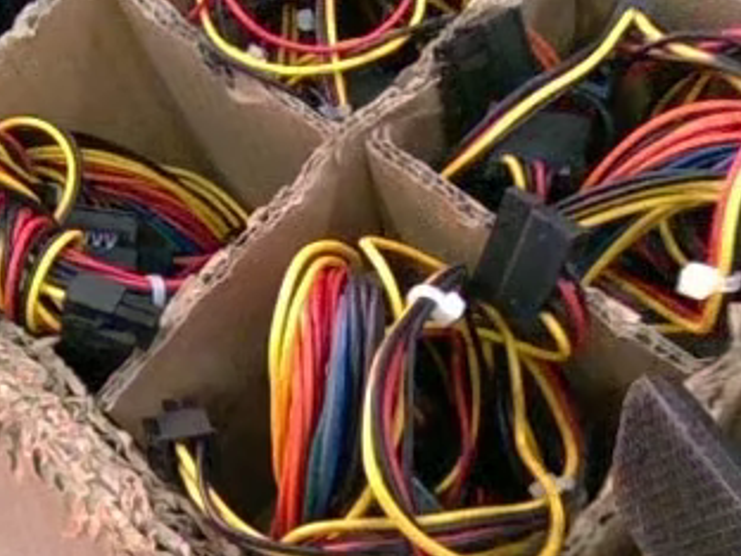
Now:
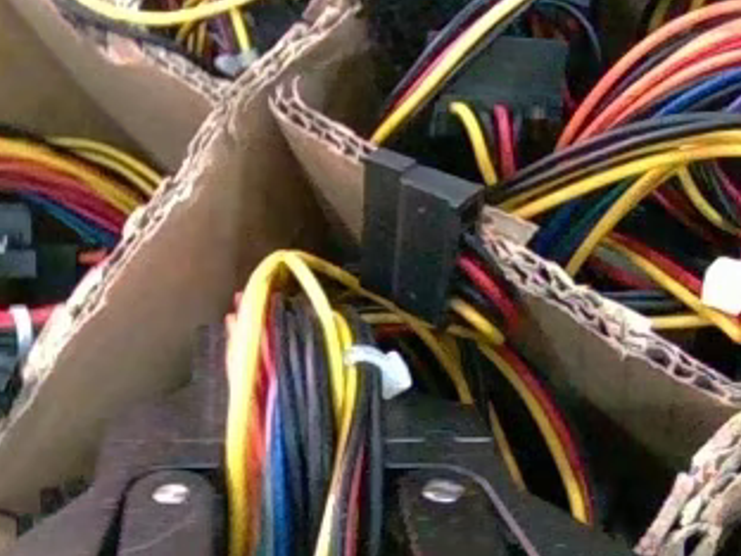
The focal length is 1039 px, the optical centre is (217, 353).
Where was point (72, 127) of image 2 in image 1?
[168, 156]
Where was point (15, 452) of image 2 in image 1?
[150, 377]
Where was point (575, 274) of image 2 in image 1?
[589, 280]
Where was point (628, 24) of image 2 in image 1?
[634, 112]
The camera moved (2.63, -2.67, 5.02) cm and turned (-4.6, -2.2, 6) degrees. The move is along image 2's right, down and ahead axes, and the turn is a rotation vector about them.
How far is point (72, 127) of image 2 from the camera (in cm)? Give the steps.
In image 1: (168, 156)
Lens distortion: small
Without the rotation = (168, 156) rotated by (4.6, 2.2, -6) degrees = (182, 73)
Parallax in x = 182 - 72 = 110 px
Pixels from centre = 182 - 217 = -35 px
Depth = (focal length × move right - pixels from centre × move ahead) / parallax = (1039 × 2.63 - (-35) × 5.02) / 110 = (2732.57 - (-175.7)) / 110 = 2908.27 / 110 = 26.4 cm
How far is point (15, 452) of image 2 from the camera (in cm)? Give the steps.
In image 1: (150, 377)
Lens distortion: small
Without the rotation = (150, 377) rotated by (4.6, 2.2, -6) degrees = (188, 298)
Parallax in x = 188 - 15 = 173 px
Pixels from centre = 188 - 217 = -29 px
Depth = (focal length × move right - pixels from centre × move ahead) / parallax = (1039 × 2.63 - (-29) × 5.02) / 173 = (2732.57 - (-145.58)) / 173 = 2878.15 / 173 = 16.6 cm
